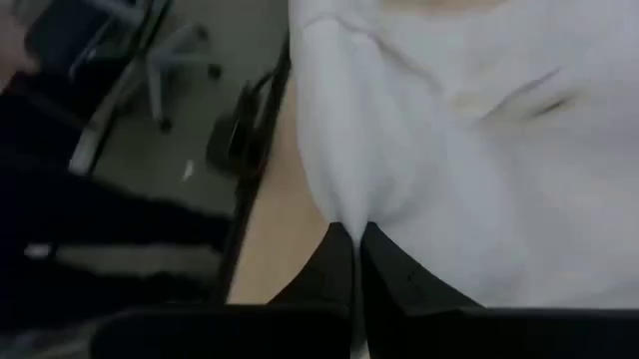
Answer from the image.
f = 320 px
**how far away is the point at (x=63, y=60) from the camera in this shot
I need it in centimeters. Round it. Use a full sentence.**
The point at (x=63, y=60) lies at roughly 132 centimeters from the camera.

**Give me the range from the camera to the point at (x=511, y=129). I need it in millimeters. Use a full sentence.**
The point at (x=511, y=129) lies at roughly 221 millimeters from the camera.

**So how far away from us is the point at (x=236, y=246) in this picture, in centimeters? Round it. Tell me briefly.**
The point at (x=236, y=246) sits 29 centimeters from the camera.

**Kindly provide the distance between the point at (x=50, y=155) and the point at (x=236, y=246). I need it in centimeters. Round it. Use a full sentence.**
The direct distance between the point at (x=50, y=155) and the point at (x=236, y=246) works out to 205 centimeters.

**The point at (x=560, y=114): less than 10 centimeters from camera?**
No

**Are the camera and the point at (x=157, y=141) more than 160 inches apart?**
No

